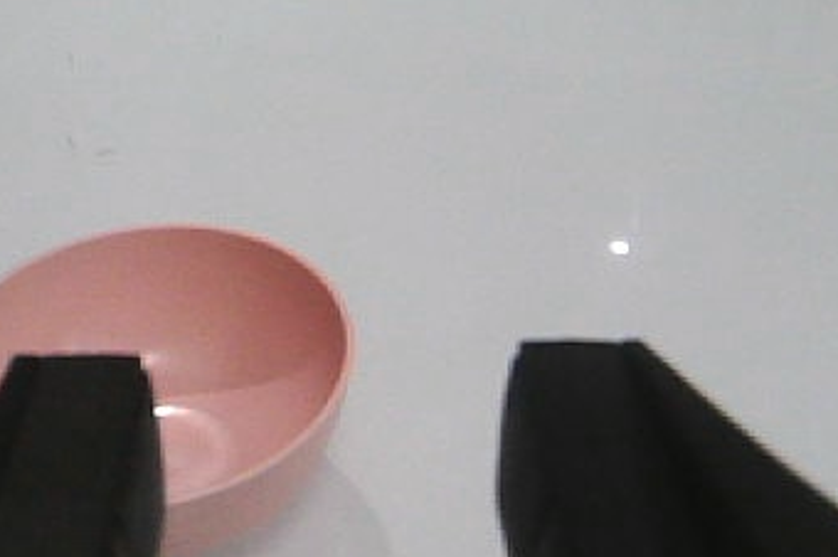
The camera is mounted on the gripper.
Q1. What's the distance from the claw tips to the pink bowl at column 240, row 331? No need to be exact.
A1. 13 in

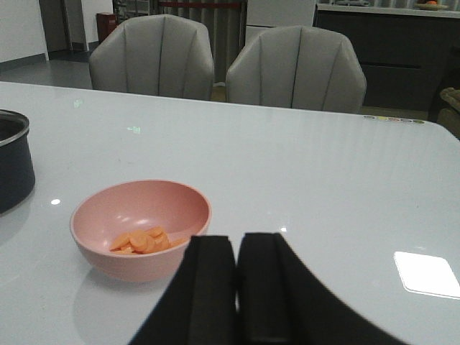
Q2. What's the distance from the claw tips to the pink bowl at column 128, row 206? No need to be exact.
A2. 12 in

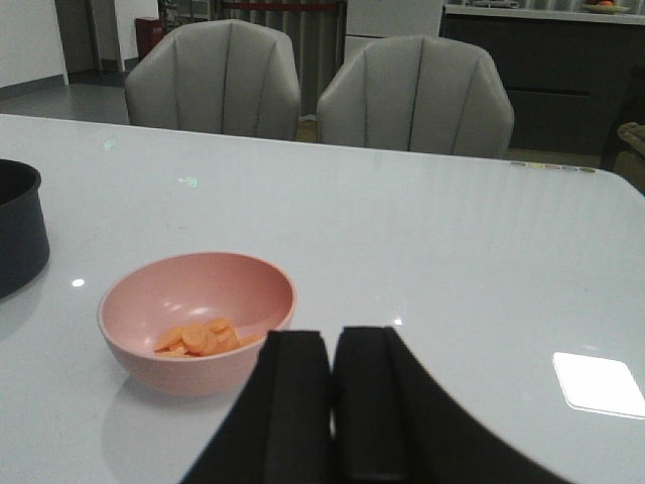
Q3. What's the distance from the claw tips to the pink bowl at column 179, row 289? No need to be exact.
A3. 12 in

